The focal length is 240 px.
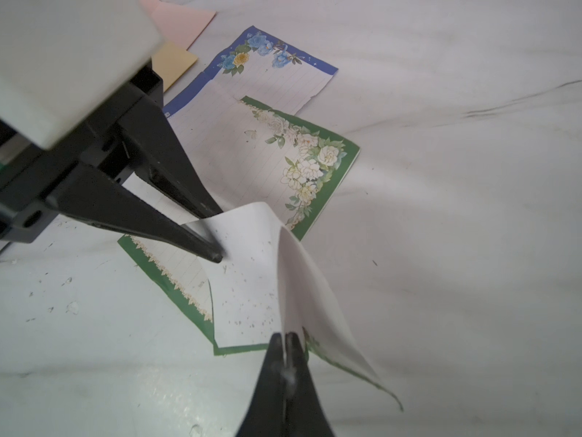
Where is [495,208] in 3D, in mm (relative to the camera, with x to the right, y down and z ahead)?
(132, -7, 162)

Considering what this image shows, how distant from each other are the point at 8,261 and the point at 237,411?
256mm

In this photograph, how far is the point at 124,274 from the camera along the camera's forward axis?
19.4 centimetres

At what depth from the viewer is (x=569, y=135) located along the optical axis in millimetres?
169

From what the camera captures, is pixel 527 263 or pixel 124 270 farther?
pixel 124 270

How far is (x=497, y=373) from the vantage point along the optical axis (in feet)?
0.44

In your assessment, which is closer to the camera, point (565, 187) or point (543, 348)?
point (543, 348)

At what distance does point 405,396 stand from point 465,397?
29 millimetres

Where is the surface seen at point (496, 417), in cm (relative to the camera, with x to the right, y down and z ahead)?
(10.3, 9.3, 12.9)

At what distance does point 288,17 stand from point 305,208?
8.67 inches

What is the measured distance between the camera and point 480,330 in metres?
0.14

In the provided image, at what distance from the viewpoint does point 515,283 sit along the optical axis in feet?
0.48

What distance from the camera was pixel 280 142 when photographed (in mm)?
210

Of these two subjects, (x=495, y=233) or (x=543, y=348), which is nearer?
(x=543, y=348)

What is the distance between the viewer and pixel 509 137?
175 millimetres

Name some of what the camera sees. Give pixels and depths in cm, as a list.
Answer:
- table (471, 227): 16.0 cm

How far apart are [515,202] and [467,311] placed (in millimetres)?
75

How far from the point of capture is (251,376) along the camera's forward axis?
0.506ft
